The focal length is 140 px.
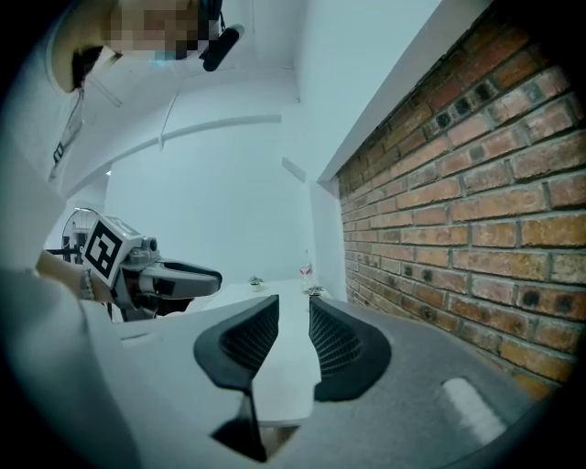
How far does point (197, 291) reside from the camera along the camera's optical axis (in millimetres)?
149

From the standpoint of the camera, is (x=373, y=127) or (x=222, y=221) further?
(x=222, y=221)

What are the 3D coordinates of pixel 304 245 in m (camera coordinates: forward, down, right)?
(1.016, 0.108, 0.088)

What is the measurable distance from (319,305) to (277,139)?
1.279 metres

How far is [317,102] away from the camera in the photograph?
2.106ft

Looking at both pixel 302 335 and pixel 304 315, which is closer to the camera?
pixel 302 335

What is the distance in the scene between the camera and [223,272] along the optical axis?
0.961m

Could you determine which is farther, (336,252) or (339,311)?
(336,252)

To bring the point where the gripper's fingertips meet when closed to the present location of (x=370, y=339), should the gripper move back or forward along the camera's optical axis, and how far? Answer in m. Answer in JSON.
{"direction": "back", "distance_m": 0.056}

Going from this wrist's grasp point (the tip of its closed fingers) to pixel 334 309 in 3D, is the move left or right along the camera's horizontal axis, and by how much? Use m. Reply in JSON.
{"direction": "right", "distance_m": 0.034}

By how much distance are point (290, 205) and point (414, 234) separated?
2.645ft

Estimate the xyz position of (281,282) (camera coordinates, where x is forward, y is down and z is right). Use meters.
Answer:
(0.875, 0.335, -0.072)

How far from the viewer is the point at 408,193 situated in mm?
366

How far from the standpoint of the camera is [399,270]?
1.382 ft

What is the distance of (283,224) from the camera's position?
1016mm

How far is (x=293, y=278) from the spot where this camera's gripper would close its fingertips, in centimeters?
93.6

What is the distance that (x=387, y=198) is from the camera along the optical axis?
1.540 feet

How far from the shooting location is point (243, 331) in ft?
0.193

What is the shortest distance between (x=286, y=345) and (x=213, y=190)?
3.627 feet

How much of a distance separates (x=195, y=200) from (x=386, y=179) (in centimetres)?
125.3

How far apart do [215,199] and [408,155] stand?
3.828ft

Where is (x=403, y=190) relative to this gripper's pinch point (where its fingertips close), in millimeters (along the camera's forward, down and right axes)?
(280, -192, 380)

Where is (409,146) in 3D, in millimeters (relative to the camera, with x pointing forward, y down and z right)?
(320, -269, 369)

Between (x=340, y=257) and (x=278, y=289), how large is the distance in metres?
0.447

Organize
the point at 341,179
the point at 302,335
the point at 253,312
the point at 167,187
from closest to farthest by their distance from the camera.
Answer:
the point at 253,312 → the point at 302,335 → the point at 341,179 → the point at 167,187

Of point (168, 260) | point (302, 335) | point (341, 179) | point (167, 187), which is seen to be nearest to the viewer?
point (168, 260)

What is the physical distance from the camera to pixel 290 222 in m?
1.021
